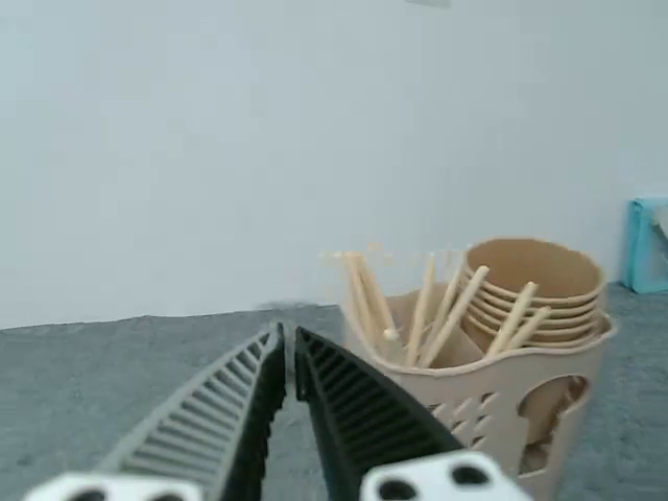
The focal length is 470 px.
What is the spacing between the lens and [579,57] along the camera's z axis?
499 mm

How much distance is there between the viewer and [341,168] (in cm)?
52.2

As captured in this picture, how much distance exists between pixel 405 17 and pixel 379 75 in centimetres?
5.8

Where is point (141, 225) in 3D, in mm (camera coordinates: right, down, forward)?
(-211, -31, 521)

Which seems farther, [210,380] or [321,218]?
[321,218]

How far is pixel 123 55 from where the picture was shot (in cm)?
44.5

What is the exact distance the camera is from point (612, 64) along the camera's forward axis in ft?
1.659

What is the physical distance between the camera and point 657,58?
0.508 meters

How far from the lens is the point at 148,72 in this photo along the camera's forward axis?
1.491 ft

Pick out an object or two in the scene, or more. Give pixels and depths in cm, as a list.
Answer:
- basket (511, 407): 26.1 cm
- pale wall (312, 124): 49.7 cm

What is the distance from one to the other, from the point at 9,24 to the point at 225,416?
0.488 metres

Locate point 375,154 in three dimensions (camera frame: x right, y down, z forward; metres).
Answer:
(0.047, -0.109, 0.520)

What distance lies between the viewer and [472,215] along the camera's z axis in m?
0.568

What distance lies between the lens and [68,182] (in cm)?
49.0

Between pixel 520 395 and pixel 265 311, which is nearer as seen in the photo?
pixel 520 395

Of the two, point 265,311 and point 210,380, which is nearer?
point 210,380

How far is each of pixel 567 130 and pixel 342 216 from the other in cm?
27.1

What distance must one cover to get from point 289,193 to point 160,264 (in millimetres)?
171
